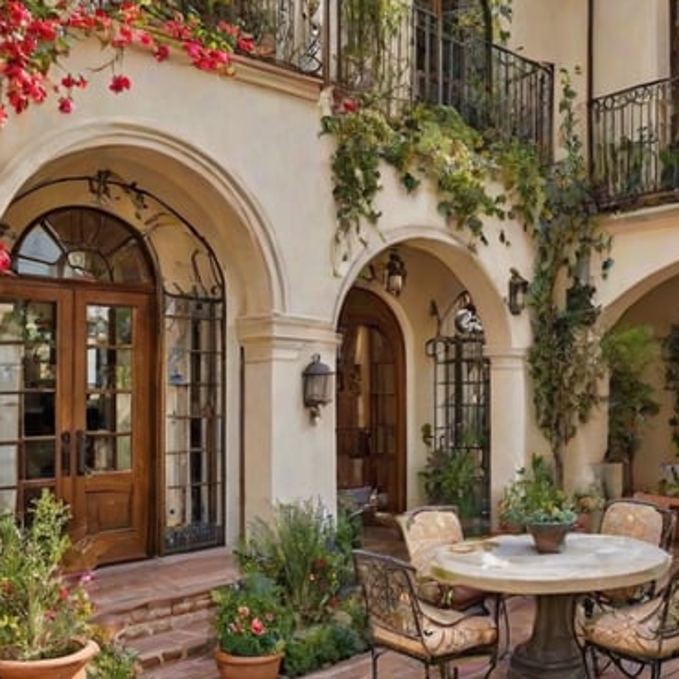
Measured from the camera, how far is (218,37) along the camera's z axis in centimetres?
644

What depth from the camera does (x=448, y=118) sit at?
28.0 ft

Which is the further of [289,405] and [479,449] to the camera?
[479,449]

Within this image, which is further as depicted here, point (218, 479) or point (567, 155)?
point (567, 155)

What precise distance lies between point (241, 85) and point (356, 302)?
421 centimetres

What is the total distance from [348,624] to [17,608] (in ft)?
7.93

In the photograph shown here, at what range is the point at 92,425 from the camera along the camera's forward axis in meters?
7.61

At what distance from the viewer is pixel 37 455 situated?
24.0 feet

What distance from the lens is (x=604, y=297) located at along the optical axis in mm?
9308

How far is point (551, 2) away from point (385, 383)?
5.16 metres

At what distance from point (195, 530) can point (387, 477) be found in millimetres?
3573

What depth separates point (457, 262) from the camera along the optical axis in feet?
29.4

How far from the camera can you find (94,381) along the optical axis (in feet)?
25.0

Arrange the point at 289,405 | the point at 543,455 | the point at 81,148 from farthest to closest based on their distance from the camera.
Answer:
1. the point at 543,455
2. the point at 289,405
3. the point at 81,148

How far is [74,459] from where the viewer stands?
7.42 m

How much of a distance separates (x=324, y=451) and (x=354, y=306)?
350 cm

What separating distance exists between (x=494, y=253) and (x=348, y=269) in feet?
6.83

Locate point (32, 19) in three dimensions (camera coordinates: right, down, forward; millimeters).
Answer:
(-1613, -1697, 4680)

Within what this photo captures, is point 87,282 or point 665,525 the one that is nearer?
point 665,525

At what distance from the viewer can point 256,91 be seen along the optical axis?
275 inches

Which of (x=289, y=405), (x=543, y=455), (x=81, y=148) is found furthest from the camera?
(x=543, y=455)

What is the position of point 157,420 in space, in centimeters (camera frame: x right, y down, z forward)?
(-159, 71, 779)

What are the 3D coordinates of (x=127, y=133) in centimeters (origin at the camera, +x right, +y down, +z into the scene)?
(-150, -148, 629)
